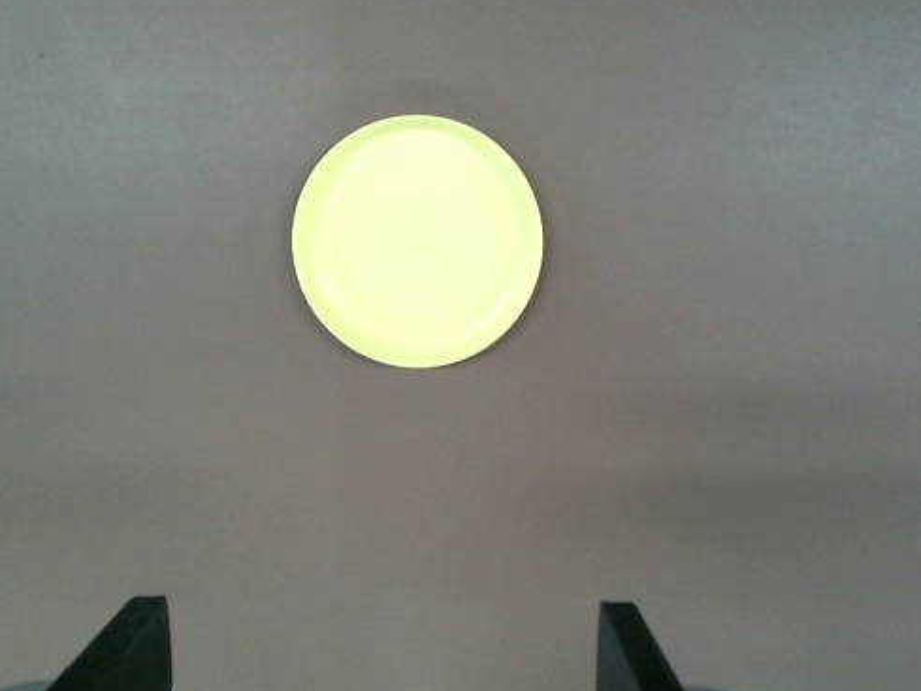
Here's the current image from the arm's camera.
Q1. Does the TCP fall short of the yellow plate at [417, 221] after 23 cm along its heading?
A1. Yes

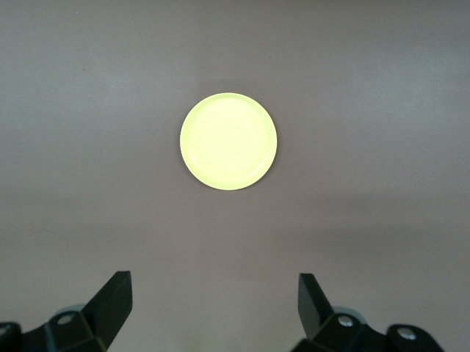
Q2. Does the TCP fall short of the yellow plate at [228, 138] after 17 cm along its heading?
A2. Yes

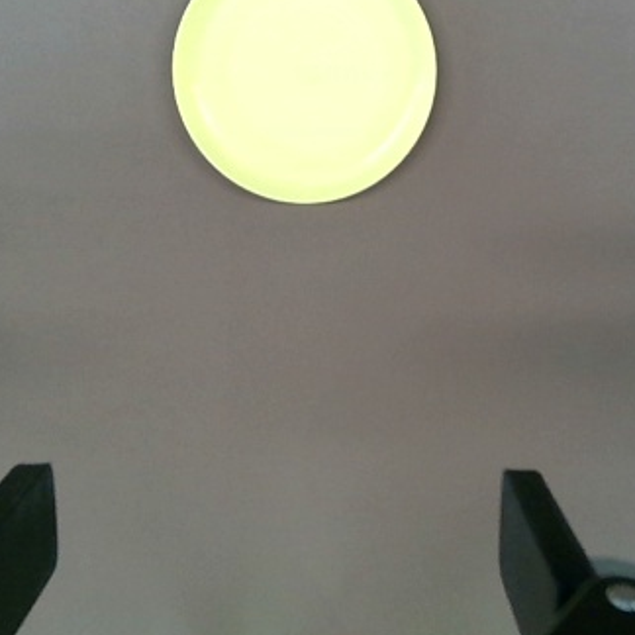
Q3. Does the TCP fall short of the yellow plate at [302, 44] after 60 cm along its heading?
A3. No

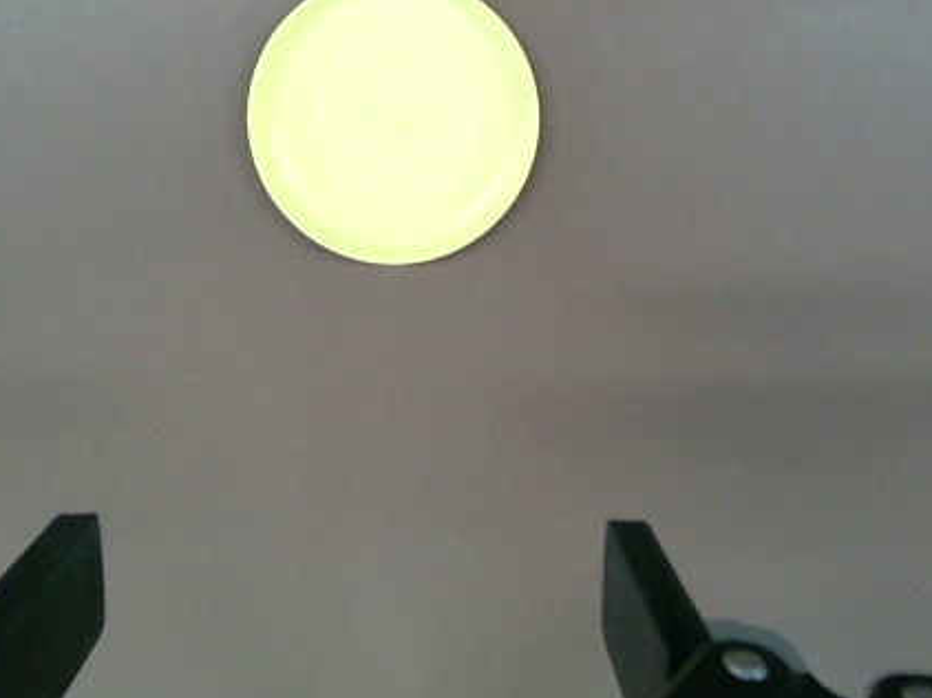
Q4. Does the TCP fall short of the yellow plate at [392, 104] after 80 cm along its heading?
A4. No

